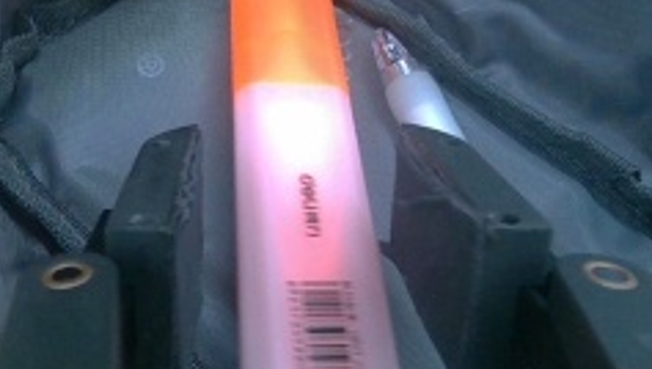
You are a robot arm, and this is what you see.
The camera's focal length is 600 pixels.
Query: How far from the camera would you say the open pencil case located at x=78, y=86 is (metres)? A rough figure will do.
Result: Approx. 0.13 metres.
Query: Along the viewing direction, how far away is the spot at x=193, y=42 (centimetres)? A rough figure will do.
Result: Approx. 14 centimetres.
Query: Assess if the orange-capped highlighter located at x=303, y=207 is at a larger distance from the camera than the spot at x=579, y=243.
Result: No.
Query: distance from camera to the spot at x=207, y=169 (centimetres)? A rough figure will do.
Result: Approx. 11 centimetres.
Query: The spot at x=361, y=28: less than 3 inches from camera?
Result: No.
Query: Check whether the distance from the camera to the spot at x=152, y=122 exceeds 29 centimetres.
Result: No.
